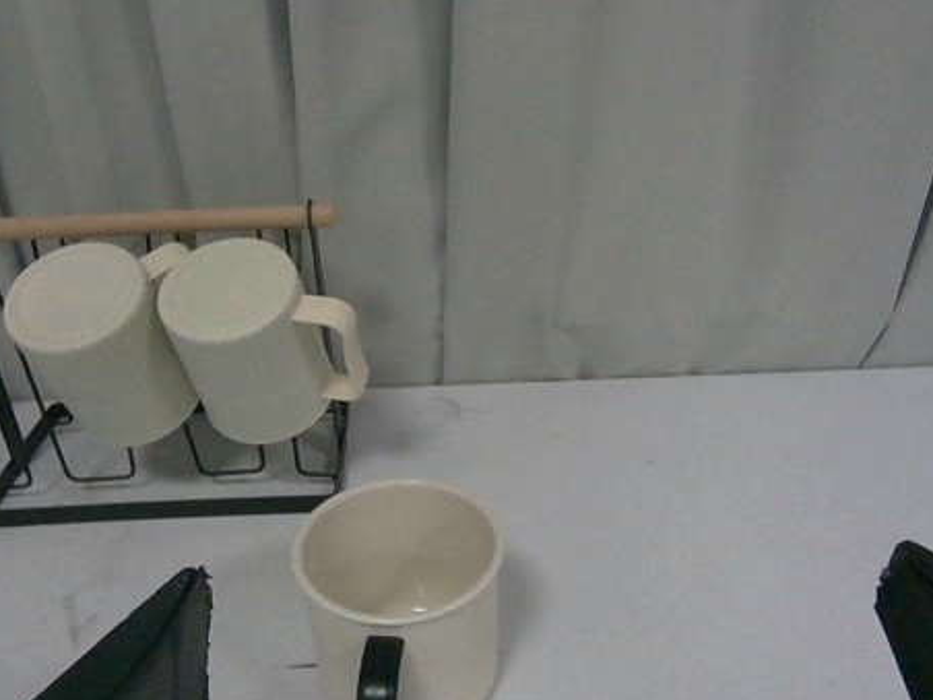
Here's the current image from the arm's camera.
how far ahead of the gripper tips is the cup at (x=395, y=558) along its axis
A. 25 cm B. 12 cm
A. 25 cm
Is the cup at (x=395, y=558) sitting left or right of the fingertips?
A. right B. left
B. left
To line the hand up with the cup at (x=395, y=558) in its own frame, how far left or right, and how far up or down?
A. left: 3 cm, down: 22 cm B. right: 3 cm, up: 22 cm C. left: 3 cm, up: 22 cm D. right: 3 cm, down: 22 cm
A. left: 3 cm, down: 22 cm
